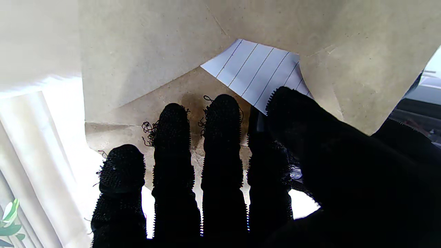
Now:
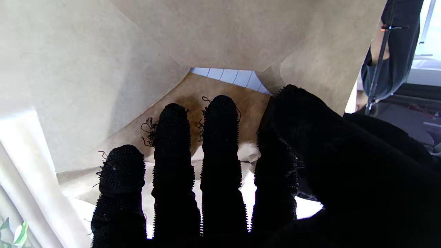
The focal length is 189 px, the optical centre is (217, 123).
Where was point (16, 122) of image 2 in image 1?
[16, 96]
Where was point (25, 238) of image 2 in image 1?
[15, 216]
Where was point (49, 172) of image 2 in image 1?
[46, 151]
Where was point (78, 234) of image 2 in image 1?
[71, 217]
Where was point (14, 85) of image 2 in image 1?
[17, 58]
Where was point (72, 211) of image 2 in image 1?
[66, 193]
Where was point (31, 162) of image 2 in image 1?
[28, 139]
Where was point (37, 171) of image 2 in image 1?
[33, 149]
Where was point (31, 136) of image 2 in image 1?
[30, 113]
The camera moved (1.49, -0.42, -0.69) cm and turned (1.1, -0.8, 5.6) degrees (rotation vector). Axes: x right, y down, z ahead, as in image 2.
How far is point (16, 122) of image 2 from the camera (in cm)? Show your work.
In image 1: (16, 96)
Lens distortion: too large to triangulate
Depth by eye: about 35.6 cm
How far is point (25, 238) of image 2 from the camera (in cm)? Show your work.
In image 1: (15, 216)
Lens distortion: too large to triangulate
Depth by eye: about 40.7 cm
